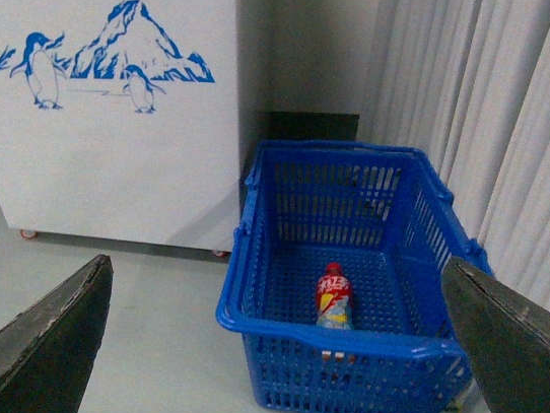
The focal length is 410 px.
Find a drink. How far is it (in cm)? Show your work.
Location: (333, 300)
Opposite edges: (316, 296), (350, 296)
Apparent size = 350 − 316 = 34 px
True size ≈ 5.9 cm
Depth = focal length × true size / apparent size = 410 × 5.9 / 34 = 71.1 cm
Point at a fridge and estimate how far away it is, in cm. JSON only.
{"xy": [98, 84], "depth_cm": 64.2}
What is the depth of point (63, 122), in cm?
69.0
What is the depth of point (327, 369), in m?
0.501
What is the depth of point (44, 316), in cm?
7.6
